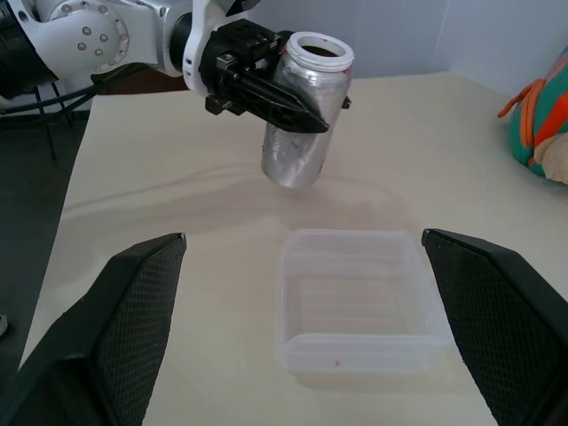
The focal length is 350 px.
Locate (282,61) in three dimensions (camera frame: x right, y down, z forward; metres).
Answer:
(0.003, -0.112, 0.257)

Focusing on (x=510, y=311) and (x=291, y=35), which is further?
(x=291, y=35)

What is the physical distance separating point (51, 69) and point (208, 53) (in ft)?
0.371

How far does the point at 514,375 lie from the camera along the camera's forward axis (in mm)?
64

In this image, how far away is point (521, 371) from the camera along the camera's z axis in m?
0.063

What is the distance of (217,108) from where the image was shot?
0.287 m

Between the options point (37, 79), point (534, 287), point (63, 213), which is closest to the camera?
point (534, 287)

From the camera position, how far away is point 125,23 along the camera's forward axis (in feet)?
0.824

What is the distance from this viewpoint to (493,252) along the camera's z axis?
7.4 centimetres

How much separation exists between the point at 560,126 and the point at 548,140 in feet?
0.081

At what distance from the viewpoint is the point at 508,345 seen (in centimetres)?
6.6

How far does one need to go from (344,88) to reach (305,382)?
215mm

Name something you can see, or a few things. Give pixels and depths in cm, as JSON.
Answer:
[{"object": "box", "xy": [355, 294], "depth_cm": 29.6}, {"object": "jar", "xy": [299, 155], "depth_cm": 30.4}]

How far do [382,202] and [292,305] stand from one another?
181 millimetres

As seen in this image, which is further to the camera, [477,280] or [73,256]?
[73,256]

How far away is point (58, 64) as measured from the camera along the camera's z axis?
0.247m

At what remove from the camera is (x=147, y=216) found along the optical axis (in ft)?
1.205

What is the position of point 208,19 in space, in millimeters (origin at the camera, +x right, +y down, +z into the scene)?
(-51, -140, 251)
